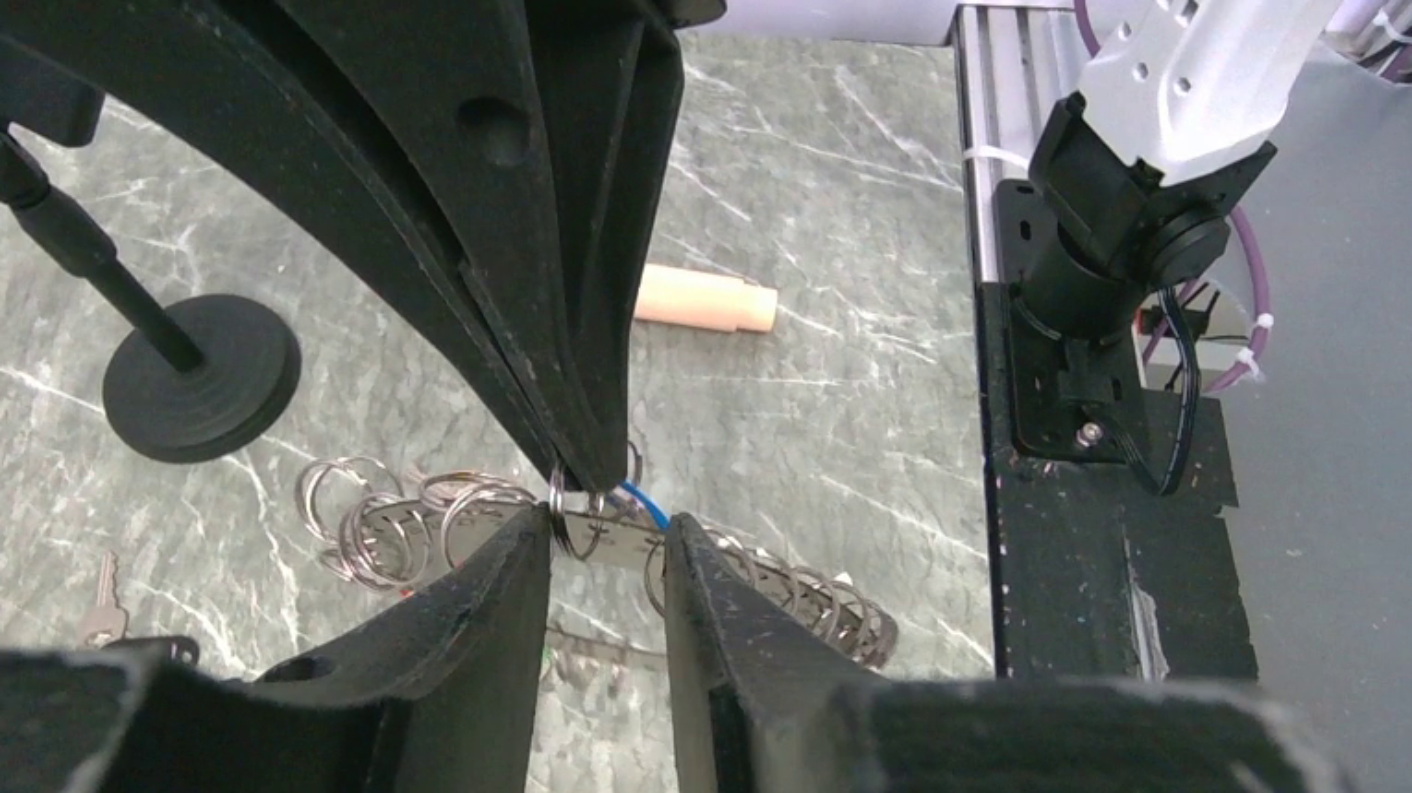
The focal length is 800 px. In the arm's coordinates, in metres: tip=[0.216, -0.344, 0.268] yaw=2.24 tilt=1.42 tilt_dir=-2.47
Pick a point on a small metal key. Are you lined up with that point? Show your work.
Small metal key: pixel (102, 626)
Spot straight below the gripper: (655, 750)
Offset right in the image ≈ -0.281 m
Offset up in the image ≈ 0.056 m
Image right, in the arm's axes = (cos(yaw), sin(yaw)) = (cos(2.24), sin(2.24)) = (-0.620, 0.784)
Image up, in the arm's axes = (-sin(yaw), cos(yaw)) = (-0.784, -0.620)
Move = offset right × image right + offset up × image up = -0.281 × (-0.620, 0.784) + 0.056 × (-0.784, -0.620) = (0.130, -0.255) m
New position = tip + move = (0.216, -0.344) + (0.130, -0.255) = (0.346, -0.599) m
Distance to move = √(0.130² + (-0.255)²) = 0.286 m
Lined up (within 0.02 m)? 0.286 ≥ 0.02, so no
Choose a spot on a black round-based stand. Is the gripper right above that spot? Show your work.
Black round-based stand: pixel (189, 414)
Spot straight below the gripper: (655, 750)
Offset right in the image ≈ -0.260 m
Offset up in the image ≈ 0.171 m
Image right, in the arm's axes = (cos(yaw), sin(yaw)) = (cos(2.24), sin(2.24)) = (-0.620, 0.784)
Image up, in the arm's axes = (-sin(yaw), cos(yaw)) = (-0.784, -0.620)
Move = offset right × image right + offset up × image up = -0.260 × (-0.620, 0.784) + 0.171 × (-0.784, -0.620) = (0.027, -0.310) m
New position = tip + move = (0.216, -0.344) + (0.027, -0.310) = (0.243, -0.654) m
Distance to move = √(0.027² + (-0.310)²) = 0.311 m
Lined up (within 0.02 m)? 0.311 ≥ 0.02, so no
